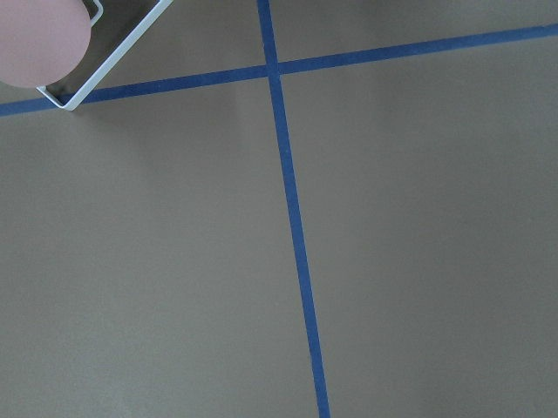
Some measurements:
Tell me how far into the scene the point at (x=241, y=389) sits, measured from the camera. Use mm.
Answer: 366 millimetres
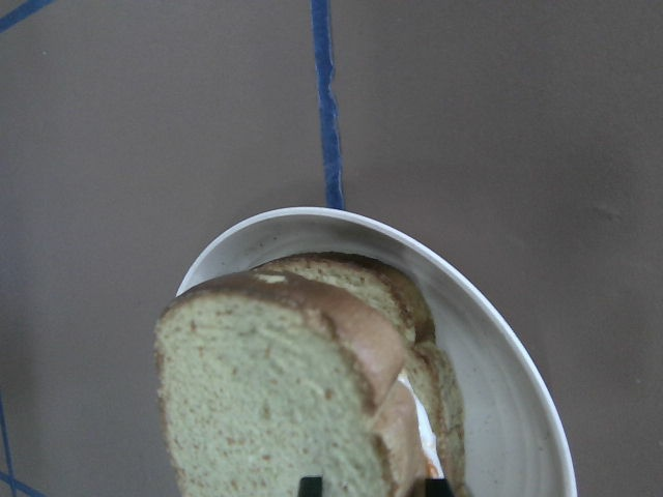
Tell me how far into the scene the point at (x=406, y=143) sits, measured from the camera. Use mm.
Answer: 197 millimetres
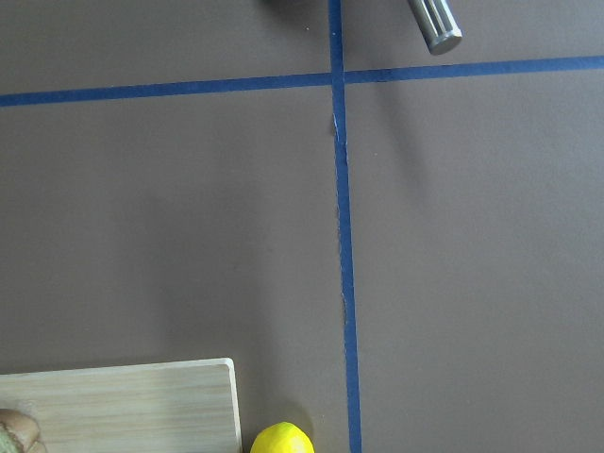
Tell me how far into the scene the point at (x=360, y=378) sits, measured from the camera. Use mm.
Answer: 373 millimetres
